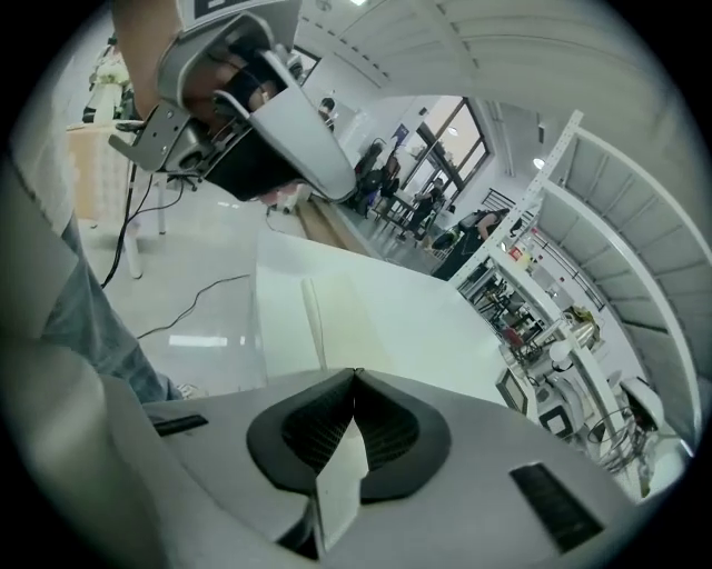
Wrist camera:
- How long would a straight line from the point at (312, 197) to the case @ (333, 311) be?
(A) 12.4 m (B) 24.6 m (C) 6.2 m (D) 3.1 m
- D
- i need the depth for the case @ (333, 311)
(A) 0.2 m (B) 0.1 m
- A
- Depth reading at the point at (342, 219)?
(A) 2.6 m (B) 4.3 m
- A
